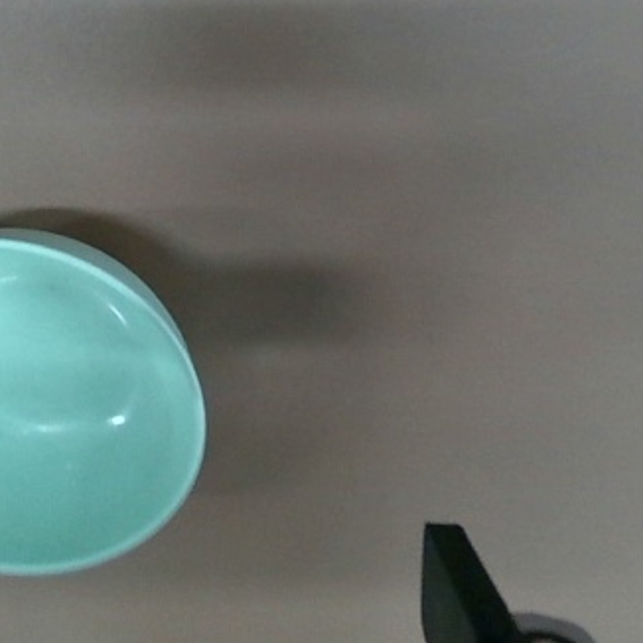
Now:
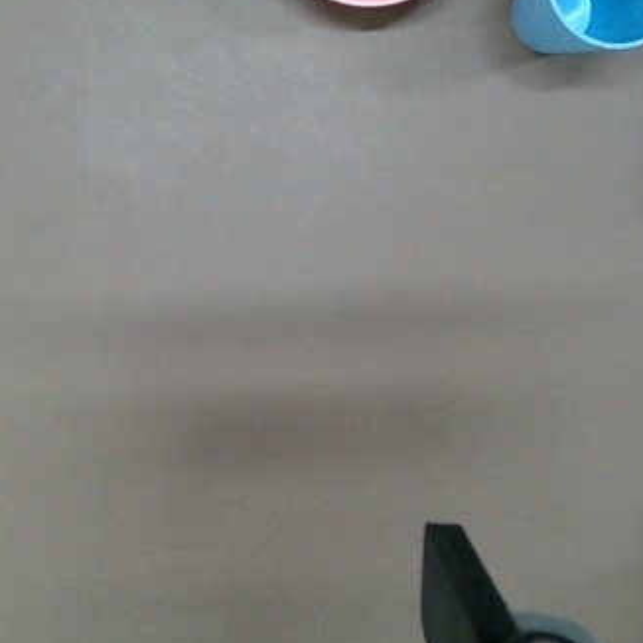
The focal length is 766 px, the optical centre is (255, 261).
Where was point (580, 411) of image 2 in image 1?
out of view
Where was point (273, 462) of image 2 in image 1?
[303, 569]
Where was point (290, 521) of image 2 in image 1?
[324, 641]
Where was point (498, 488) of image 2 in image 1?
out of view
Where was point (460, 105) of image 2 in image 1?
out of view
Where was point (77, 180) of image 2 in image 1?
out of view
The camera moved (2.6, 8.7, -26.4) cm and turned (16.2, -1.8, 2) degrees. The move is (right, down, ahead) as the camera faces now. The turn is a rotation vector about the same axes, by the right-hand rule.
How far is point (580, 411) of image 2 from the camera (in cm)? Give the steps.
Same point in image 1: out of view, so can't triangulate
Estimated depth ≈ 55.6 cm
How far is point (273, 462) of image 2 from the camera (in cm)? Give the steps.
Same point in image 1: (303, 569)
Lens distortion: small
Corrected for the turn = (303, 569) rotated by (-16.2, 1.8, -2) degrees = (355, 860)
Parallax in y = 860 - 462 = 398 px
Pixels from centre = 860 - 261 = 599 px
Depth = (focal length * move down - pixels from centre * move ahead) / parallax = (766 * 8.7 - 599 * (-26.4)) / 398 = (6664.2 - (-15813.6)) / 398 = 22477.8 / 398 = 56.5 cm
